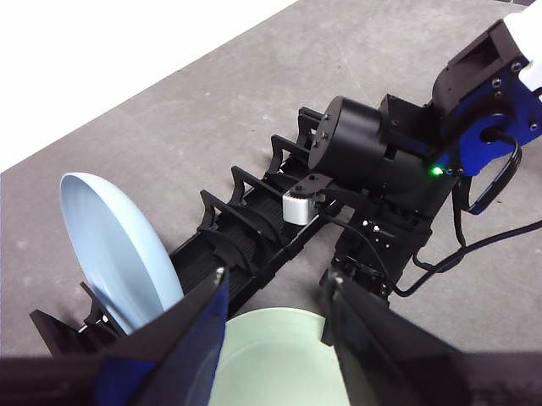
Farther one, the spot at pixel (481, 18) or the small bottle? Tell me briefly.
I can't see the small bottle here.
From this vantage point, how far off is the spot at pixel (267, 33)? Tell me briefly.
In this image, the depth of the spot at pixel (267, 33) is roughly 0.864m.
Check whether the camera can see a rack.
yes
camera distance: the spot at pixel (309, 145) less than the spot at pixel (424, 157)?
no
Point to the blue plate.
(111, 245)
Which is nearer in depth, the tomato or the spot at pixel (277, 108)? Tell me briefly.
This photo doesn't show any tomato.
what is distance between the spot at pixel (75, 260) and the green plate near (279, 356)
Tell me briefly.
The distance of the spot at pixel (75, 260) from the green plate near (279, 356) is about 0.305m.
